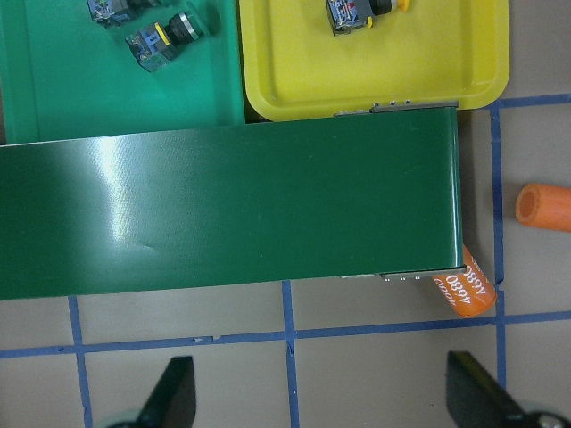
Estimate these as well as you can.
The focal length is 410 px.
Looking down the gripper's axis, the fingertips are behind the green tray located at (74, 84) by 308 millimetres.
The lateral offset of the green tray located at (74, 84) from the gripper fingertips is 244 millimetres left.
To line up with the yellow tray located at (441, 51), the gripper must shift right.
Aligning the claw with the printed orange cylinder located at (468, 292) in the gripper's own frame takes 169 millimetres right and 48 millimetres down.
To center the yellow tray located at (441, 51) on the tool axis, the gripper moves 149 millimetres right and 198 millimetres up.
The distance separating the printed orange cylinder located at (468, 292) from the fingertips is 307 millimetres.
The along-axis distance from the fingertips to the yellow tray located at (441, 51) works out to 301 millimetres.
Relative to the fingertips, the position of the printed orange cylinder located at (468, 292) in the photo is higher.
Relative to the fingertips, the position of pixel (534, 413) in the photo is lower.
